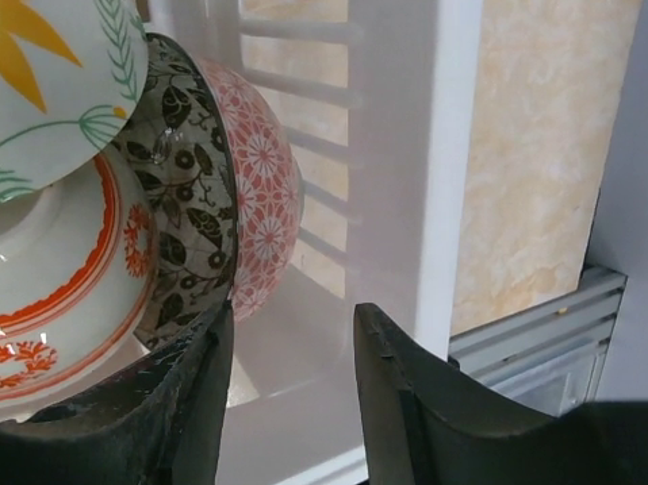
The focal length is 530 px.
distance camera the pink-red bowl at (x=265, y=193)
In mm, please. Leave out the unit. 168
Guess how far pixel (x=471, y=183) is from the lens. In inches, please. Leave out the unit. 14.7
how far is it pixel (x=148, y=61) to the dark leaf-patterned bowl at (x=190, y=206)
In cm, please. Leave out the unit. 5.0
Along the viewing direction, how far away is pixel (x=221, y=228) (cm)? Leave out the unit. 16.6
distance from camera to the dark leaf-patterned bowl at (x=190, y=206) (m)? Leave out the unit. 0.171
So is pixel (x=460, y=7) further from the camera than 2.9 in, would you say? Yep.
